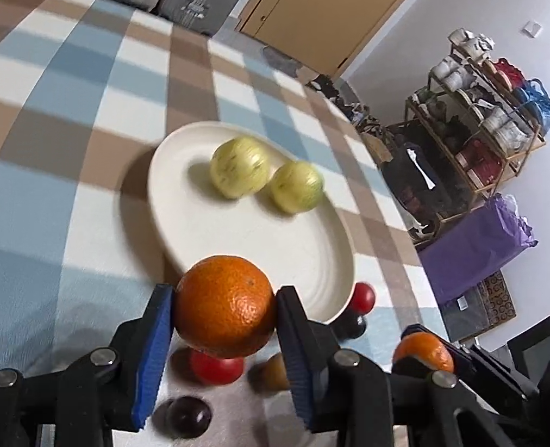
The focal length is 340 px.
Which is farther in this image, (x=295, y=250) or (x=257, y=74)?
(x=257, y=74)

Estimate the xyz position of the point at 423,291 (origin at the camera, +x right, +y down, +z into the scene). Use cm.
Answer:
(20.8, 9.4, 42.9)

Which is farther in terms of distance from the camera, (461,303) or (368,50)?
(368,50)

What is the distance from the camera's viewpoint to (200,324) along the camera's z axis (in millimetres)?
107

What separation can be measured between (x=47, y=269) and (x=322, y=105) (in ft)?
1.812

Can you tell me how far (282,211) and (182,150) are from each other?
0.111 metres

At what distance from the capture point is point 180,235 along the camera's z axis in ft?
0.750

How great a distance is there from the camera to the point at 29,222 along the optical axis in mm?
163

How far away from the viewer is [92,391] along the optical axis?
2.45 inches

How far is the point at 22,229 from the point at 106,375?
0.472 feet

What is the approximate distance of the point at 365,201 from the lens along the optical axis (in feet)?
1.530

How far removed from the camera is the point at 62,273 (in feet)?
0.534

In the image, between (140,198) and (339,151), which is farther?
(339,151)

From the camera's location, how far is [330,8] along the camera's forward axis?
2.015 m

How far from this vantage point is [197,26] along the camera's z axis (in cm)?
145.2

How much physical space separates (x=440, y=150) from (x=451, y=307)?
2.587 ft

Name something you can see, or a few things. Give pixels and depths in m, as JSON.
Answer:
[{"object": "cream plate", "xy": [235, 236], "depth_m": 0.263}]

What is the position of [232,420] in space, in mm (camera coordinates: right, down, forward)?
(-21, 120, 178)
